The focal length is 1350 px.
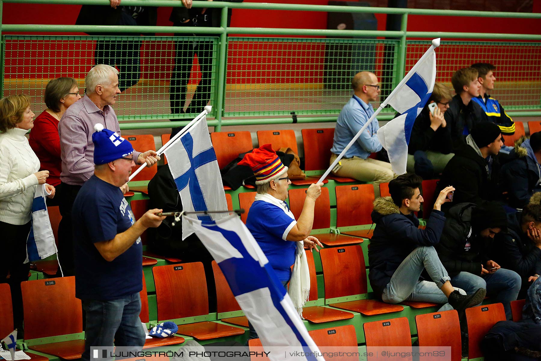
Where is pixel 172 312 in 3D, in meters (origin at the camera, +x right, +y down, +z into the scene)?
(-0.67, 0.91, 9.24)

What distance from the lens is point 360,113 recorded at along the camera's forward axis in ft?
42.1

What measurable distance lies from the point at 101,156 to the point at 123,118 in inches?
219

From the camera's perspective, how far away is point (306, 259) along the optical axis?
882 cm

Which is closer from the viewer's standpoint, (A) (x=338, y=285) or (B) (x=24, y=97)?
(B) (x=24, y=97)

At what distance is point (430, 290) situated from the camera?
34.4ft

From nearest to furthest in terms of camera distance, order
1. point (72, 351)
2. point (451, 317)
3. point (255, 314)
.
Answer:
1. point (255, 314)
2. point (72, 351)
3. point (451, 317)

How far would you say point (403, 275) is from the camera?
10.2 m

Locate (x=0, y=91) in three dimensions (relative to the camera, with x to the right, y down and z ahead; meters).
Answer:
(-2.13, -0.71, 10.66)

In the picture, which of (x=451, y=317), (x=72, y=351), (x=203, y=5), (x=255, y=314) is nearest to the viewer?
(x=255, y=314)

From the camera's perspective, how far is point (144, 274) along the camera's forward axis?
977 cm

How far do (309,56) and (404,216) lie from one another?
3.58 metres

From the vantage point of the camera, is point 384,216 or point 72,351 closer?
point 72,351

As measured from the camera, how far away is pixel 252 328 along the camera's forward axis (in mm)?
8398

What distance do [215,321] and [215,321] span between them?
4 centimetres

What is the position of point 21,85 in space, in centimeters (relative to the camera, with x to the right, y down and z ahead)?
(-194, -74, 1052)

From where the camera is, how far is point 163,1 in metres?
11.5

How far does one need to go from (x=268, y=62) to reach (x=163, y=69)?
4.88 ft

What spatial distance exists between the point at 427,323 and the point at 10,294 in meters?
3.10

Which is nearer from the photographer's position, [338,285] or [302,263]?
[302,263]

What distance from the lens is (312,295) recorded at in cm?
1026

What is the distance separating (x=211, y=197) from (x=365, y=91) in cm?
415

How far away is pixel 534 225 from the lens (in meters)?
11.5
